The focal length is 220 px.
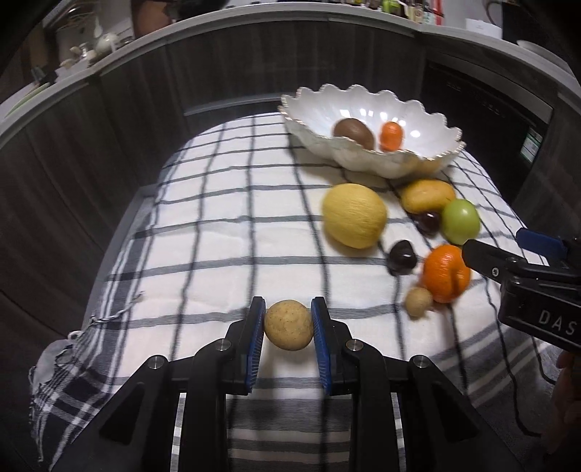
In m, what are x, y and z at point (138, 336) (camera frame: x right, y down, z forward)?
(-0.129, 0.077, 0.149)

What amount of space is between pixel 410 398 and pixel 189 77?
98.6cm

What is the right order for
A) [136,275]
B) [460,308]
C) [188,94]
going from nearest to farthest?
[460,308], [136,275], [188,94]

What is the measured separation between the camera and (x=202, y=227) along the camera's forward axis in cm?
22.3

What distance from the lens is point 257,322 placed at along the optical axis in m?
0.090

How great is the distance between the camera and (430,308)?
0.155 metres

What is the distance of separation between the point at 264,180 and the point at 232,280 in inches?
5.63

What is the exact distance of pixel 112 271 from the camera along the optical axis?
0.192m

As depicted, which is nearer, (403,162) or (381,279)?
(381,279)

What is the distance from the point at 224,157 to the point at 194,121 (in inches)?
26.21

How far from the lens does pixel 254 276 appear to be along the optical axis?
0.186 metres

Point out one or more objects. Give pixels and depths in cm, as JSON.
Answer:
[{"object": "orange", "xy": [445, 272], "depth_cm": 13.7}, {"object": "checked cloth", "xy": [218, 236], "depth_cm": 21.4}, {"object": "small round tan fruit", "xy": [289, 325], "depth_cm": 10.1}]

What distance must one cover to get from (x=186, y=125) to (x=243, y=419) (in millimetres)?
999

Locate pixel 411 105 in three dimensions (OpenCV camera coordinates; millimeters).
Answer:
(239, -274, 318)

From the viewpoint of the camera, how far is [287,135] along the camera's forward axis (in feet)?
1.158

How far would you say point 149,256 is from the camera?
0.664 ft

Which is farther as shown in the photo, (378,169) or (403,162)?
(378,169)

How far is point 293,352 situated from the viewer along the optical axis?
14.4 cm
